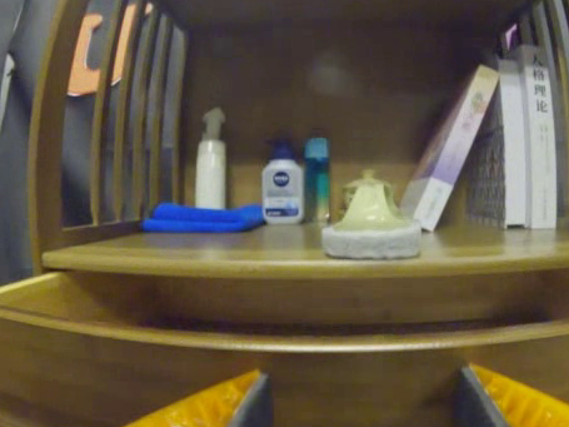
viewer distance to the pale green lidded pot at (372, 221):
28.4 cm.
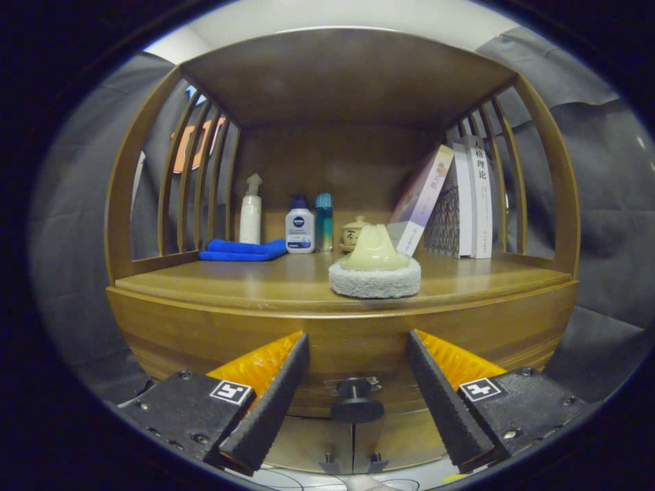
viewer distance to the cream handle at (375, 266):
15.4 cm.
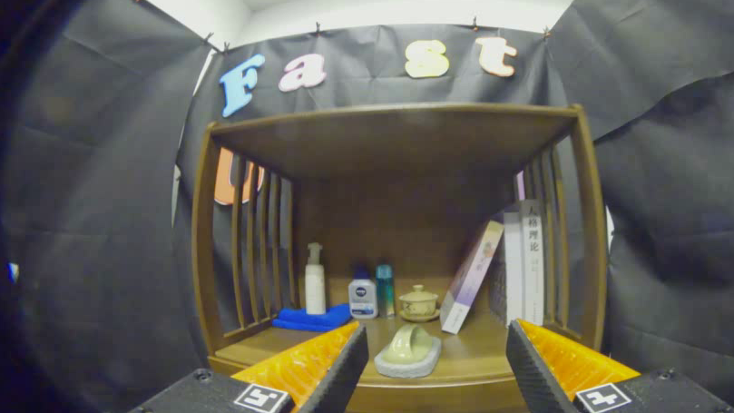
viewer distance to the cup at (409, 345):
32.1 cm.
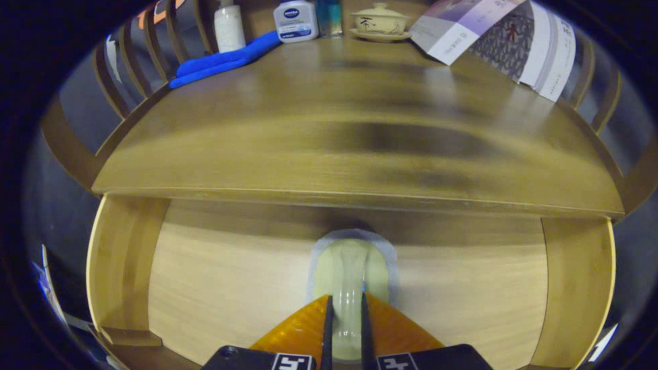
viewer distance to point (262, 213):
20.1 cm.
